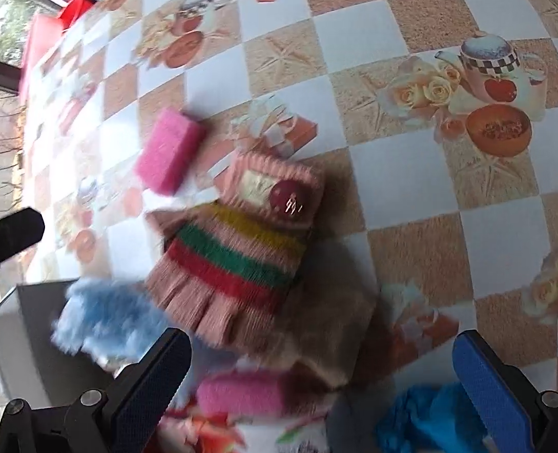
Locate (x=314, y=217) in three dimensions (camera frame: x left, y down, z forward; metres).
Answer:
(-0.025, -0.007, 0.224)

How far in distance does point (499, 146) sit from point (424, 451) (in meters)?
0.242

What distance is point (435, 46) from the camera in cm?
19.2

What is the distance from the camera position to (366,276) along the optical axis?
20.9 centimetres

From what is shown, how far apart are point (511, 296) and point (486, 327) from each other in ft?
0.093

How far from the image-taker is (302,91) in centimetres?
23.1

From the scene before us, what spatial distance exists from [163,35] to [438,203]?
328 mm

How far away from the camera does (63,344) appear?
17.7 centimetres

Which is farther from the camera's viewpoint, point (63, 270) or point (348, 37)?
point (63, 270)

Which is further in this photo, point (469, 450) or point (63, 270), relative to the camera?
point (63, 270)

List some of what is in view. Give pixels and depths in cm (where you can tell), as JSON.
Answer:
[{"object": "grey-white box", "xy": [35, 341]}, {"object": "tan cloth", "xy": [327, 315], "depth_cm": 19.1}, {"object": "striped glove", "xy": [240, 248], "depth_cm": 19.2}]

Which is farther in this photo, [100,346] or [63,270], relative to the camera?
[63,270]

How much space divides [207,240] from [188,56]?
0.656ft

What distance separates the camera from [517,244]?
169 millimetres

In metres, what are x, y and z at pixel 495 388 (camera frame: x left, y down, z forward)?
(-0.059, 0.045, 0.064)

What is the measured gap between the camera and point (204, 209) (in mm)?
211

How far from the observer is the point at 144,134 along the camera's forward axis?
291 millimetres

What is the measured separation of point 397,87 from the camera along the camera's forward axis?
0.668 feet
